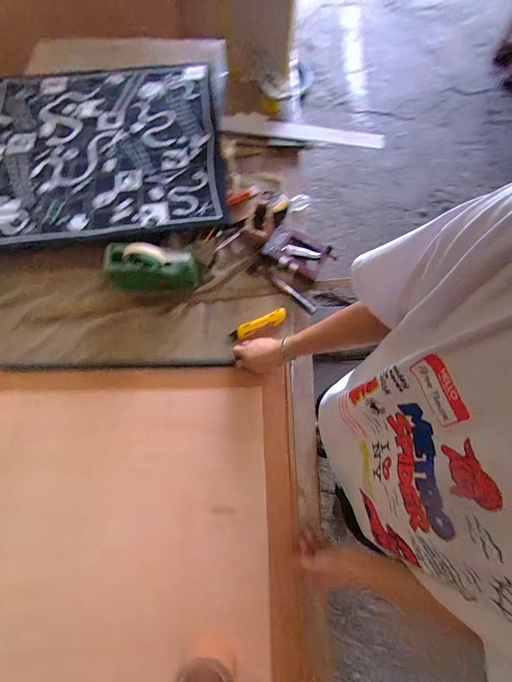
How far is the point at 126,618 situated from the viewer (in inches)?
23.36

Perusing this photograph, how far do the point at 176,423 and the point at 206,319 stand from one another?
26.9cm

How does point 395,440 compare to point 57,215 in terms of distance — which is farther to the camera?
point 57,215

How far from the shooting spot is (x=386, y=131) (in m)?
2.143

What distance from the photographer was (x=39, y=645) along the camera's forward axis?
558mm

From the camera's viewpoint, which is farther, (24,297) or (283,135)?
(283,135)

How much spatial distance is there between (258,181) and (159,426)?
2.414 feet

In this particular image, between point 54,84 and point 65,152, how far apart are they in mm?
341

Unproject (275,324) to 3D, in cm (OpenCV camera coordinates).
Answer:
(4.9, -4.2, 73.5)

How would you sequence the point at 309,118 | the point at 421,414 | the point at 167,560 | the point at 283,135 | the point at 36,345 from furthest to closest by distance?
the point at 309,118, the point at 283,135, the point at 36,345, the point at 167,560, the point at 421,414

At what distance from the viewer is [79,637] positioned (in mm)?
572

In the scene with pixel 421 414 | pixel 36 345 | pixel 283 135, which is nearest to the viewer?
pixel 421 414

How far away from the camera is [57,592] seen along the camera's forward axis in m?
0.601

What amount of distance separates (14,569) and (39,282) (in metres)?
0.622

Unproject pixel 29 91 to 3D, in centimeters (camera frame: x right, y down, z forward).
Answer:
(-72.5, -80.0, 95.7)

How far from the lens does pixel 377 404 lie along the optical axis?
1.209 ft

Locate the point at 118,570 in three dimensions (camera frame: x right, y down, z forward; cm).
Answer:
(-28.9, 48.3, 62.8)

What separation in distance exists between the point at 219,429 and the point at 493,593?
1.701 ft

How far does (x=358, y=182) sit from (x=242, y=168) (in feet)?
4.281

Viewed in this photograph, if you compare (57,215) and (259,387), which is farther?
(57,215)

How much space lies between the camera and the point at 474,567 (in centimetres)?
25.0

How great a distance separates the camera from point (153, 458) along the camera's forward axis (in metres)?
0.677

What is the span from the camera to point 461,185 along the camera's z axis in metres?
2.032
